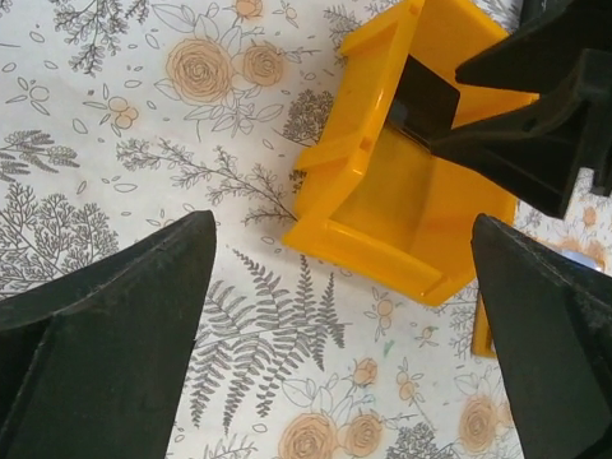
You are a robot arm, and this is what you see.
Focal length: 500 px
[request] The gripper needs to line up with the yellow plastic bin at (388, 211); what side-to-side move does that take (mm)? Roughly is fine. Reply in plain English.
[reply] I need to move sideways to line up with the yellow plastic bin at (388, 211), and the move is 29 mm to the right.
[request] How far forward, along the gripper's axis, is the yellow plastic bin at (388, 211) from the tips of the jaws (mm)? Roughly is fine. Reply in plain English.
[reply] Moving straight along its axis, the tool tip reaches the level of the yellow plastic bin at (388, 211) after 121 mm.
